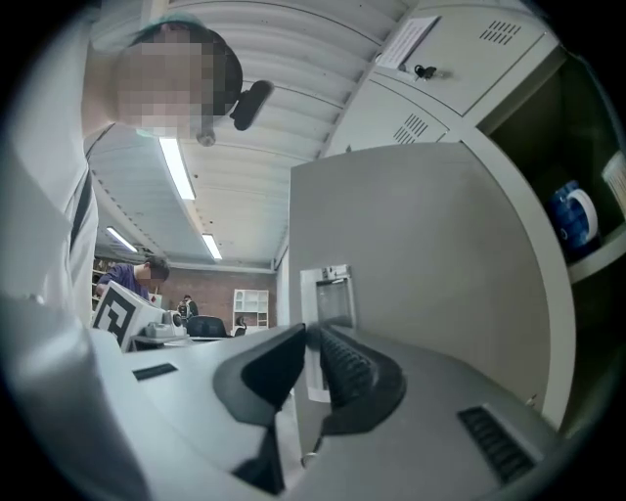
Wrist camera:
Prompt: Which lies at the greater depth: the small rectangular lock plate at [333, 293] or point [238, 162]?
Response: point [238, 162]

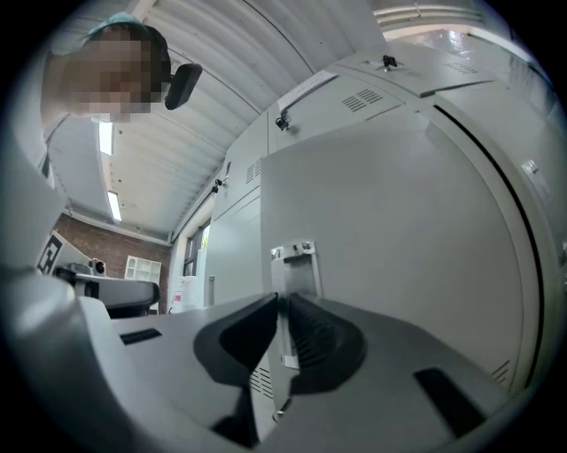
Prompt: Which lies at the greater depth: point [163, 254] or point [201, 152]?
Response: point [163, 254]

